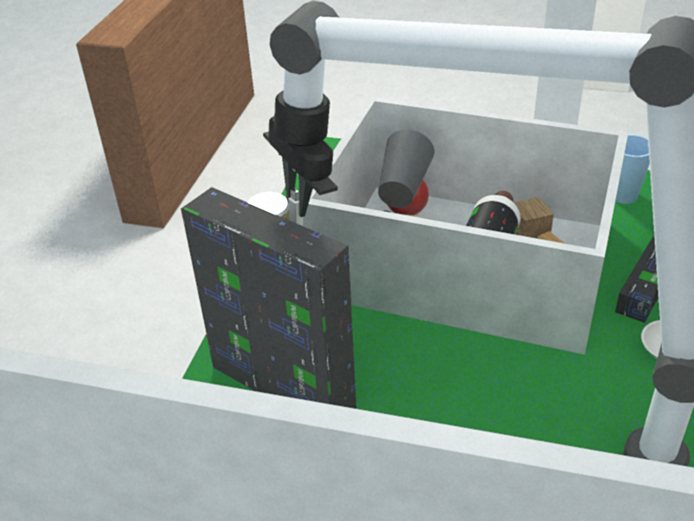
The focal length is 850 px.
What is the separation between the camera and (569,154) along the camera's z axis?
1.289 meters

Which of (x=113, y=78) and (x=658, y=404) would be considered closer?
(x=658, y=404)

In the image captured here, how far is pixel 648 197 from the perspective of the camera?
1.406 m

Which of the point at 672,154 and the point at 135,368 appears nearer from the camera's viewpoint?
the point at 672,154

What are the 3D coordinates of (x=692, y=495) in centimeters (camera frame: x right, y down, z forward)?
(20.9, 14.2, 51.3)

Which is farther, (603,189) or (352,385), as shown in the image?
(603,189)

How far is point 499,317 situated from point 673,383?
0.313 meters

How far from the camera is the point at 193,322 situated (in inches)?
93.64

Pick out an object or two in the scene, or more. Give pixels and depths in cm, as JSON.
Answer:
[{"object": "cup", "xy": [633, 168], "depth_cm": 134.3}, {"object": "plug", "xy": [294, 207], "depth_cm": 99.3}, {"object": "box", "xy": [272, 300], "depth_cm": 96.5}, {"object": "cube", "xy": [533, 218], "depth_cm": 129.1}]

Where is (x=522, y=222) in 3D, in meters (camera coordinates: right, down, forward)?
(0.269, -0.058, 1.297)

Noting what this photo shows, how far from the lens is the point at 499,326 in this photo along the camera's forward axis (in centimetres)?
116.1

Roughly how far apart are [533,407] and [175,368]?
1.362m

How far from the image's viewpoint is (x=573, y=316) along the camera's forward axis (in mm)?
1106

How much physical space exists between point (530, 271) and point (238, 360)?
0.392 metres

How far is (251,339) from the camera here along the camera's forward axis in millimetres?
1043

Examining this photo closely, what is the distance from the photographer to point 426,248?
3.674ft

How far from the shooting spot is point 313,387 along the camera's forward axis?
1016mm

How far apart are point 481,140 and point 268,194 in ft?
1.136
